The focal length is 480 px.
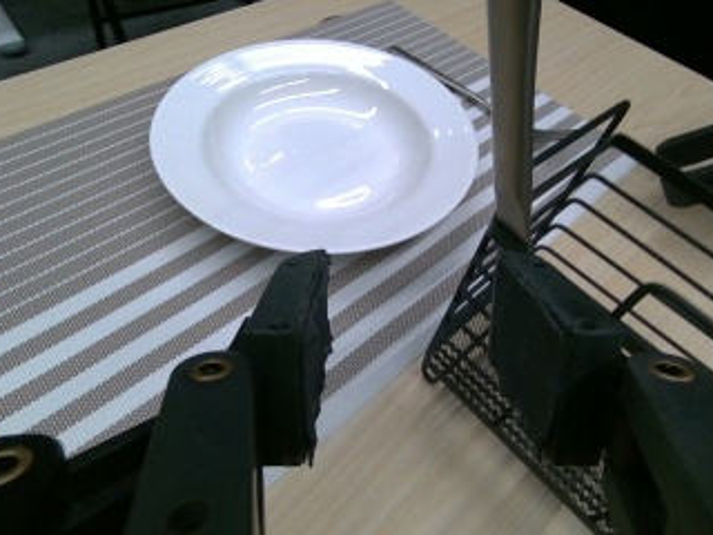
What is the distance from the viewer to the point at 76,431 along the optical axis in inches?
9.00

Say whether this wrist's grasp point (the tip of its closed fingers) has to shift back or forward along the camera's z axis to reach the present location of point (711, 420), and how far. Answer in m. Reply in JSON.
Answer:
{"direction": "back", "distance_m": 0.055}

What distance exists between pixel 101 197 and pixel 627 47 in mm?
513

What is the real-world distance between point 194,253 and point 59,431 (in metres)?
0.115

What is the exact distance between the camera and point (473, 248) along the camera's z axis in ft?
1.027

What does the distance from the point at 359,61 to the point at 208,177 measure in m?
0.160

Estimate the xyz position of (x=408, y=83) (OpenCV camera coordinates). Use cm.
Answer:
(4.0, -13.8, 36.0)

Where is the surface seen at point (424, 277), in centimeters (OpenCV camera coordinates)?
(4.2, 0.6, 29.7)

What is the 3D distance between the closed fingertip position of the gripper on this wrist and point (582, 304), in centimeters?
4.1

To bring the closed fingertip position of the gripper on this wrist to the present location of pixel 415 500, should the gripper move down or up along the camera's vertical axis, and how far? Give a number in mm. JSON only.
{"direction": "down", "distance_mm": 102}

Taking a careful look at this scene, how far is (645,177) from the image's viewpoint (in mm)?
373

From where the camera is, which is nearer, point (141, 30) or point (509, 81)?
point (509, 81)

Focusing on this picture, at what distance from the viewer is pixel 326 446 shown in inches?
9.23

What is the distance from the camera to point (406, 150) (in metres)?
0.344

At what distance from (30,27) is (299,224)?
5.710 ft

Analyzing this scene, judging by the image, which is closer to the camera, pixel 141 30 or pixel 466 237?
pixel 466 237

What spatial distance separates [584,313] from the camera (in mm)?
75

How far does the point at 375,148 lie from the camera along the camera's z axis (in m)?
0.351

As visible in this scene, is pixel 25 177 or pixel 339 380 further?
pixel 25 177

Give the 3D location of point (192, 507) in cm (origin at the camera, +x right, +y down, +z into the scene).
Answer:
(-1.6, 2.4, 4.9)

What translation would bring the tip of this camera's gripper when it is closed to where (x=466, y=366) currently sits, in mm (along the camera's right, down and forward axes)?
(42, 44, 131)

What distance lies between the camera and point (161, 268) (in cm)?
28.4

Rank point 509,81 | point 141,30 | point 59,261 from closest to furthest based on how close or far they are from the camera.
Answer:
point 509,81 < point 59,261 < point 141,30

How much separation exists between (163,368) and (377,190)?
0.171 m

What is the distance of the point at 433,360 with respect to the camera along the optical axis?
24.9 cm

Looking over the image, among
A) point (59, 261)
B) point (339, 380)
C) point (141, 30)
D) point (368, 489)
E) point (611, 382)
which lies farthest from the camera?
point (141, 30)

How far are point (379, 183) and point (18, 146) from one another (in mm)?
249
